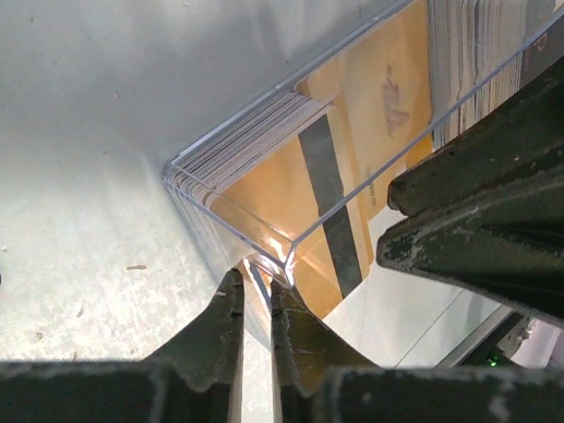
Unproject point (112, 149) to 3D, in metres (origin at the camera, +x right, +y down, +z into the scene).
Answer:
(-0.050, -0.018, 0.136)

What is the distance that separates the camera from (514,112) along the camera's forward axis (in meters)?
0.15

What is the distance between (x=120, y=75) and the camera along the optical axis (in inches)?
5.10

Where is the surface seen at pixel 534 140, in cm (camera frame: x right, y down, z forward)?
(7.6, -2.1, 14.4)

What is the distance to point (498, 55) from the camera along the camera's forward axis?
0.19m

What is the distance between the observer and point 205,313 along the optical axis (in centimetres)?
10.7

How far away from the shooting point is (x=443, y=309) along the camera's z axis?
367mm

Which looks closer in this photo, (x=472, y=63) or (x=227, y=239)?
(x=227, y=239)

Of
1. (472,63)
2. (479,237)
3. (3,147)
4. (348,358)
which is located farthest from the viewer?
(472,63)

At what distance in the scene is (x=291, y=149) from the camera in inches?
5.77

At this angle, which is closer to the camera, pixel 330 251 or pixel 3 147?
pixel 3 147

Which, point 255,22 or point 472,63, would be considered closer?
point 255,22

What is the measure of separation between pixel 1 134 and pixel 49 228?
1.18 inches

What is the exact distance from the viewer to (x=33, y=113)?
0.12 m

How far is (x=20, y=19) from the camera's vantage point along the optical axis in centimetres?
10.8

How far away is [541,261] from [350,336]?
0.523 ft

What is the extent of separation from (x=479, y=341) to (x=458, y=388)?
481mm

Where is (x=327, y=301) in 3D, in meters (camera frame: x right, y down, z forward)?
(0.018, 0.036, 0.187)

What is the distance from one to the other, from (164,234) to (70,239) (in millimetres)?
32

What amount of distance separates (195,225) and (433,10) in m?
0.13

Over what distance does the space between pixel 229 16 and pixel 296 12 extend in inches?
1.10

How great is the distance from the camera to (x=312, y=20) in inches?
6.62

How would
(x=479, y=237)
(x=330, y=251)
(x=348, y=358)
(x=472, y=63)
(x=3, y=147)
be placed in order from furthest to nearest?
(x=472, y=63) > (x=330, y=251) > (x=479, y=237) > (x=3, y=147) > (x=348, y=358)
